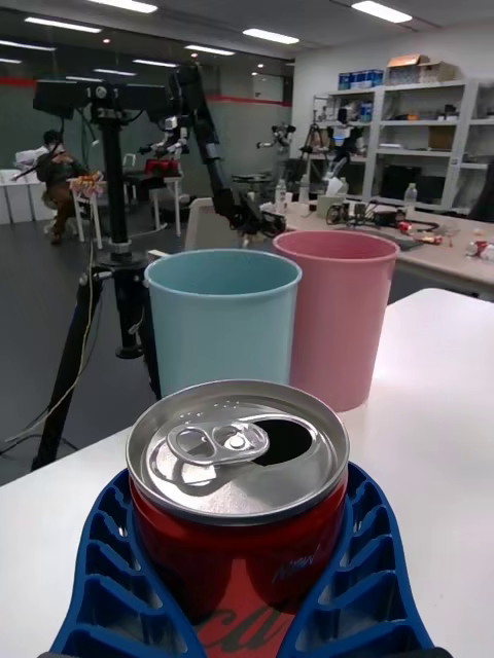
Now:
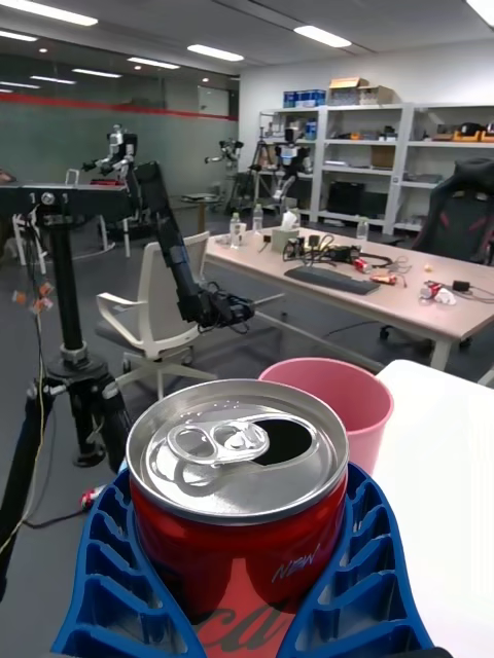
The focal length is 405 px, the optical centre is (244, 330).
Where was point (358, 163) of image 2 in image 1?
[415, 146]
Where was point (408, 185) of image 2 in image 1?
[468, 167]
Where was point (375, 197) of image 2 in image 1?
[431, 181]
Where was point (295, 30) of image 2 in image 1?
[353, 6]
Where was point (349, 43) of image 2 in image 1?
[410, 18]
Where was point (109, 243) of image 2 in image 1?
[161, 223]
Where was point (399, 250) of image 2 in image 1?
[448, 218]
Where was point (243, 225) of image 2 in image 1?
[289, 194]
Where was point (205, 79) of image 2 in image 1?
[260, 65]
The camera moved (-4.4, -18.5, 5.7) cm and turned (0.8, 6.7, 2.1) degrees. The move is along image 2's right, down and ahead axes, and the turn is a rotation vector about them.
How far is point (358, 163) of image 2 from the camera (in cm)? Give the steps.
Match in image 1: (415, 146)
Lens distortion: small
With the camera's turn undone = (415, 146) rotated by (-0.8, -6.7, -2.1) degrees = (354, 155)
Shift in y = 155 - 163 = -8 px, too small to triangulate
Depth ≈ 688.9 cm
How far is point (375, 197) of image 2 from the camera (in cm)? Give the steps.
Match in image 1: (431, 181)
Lens distortion: small
With the camera's turn undone = (431, 181) rotated by (-0.8, -6.7, -2.1) degrees = (370, 188)
Shift in y = 188 - 197 = -9 px, too small to triangulate
Depth ≈ 684.5 cm
